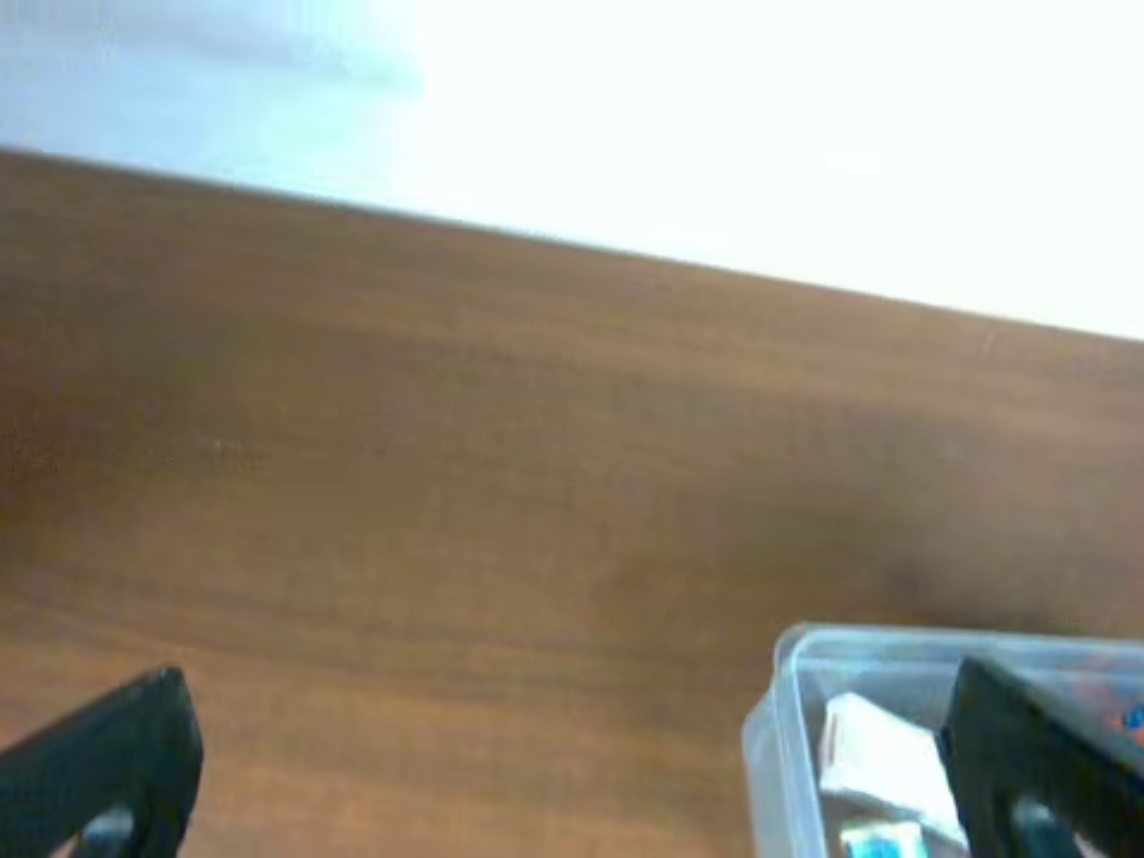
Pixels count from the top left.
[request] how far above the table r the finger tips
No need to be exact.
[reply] 339mm
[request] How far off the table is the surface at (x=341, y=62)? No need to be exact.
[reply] 128mm
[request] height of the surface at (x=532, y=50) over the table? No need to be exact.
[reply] 162mm
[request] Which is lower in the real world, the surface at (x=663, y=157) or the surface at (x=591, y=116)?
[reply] the surface at (x=663, y=157)
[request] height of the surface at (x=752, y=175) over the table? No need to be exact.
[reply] 94mm
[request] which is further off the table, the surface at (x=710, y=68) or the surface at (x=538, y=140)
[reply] the surface at (x=710, y=68)
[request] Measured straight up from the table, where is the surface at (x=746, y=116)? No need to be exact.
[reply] 142mm
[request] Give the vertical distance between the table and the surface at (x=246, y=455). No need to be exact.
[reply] 0mm
